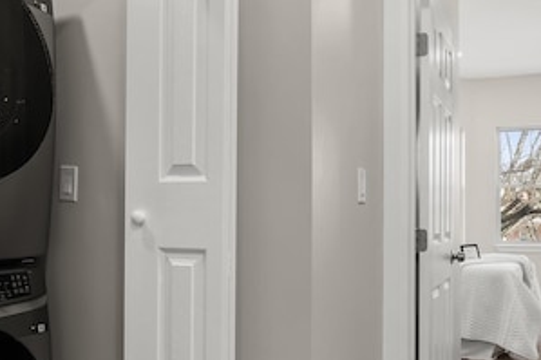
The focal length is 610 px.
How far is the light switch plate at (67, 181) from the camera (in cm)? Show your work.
Edges: (69, 164), (68, 202)
Actual size ≈ 12.6 cm
Size in the image = sqrt((69 - 68)^2 + (202 - 164)^2) = 38 px
Depth = focal length * actual size / size in the image = 610 * 12.6 / 38 = 202.3 cm
